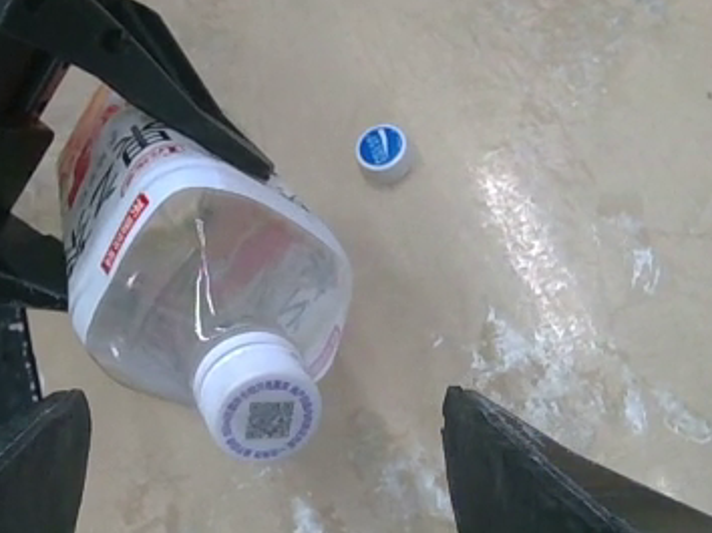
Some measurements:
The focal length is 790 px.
**Sorting by position in the frame with the lowest in the image listed first, which of the bottle at (210, 288) or the cap at (256, 391) comes first?**
the cap

**When carrying the cap at (256, 391) past obstacles, does the arm need more clearance than with the bottle at (210, 288)?**
no

**To push the bottle at (210, 288) off the nearer of the photo's left and right edges, which side of it do I poke, right or left?**
right

**Would rotating the camera to the left push the bottle at (210, 288) further from the centre of view?**
no

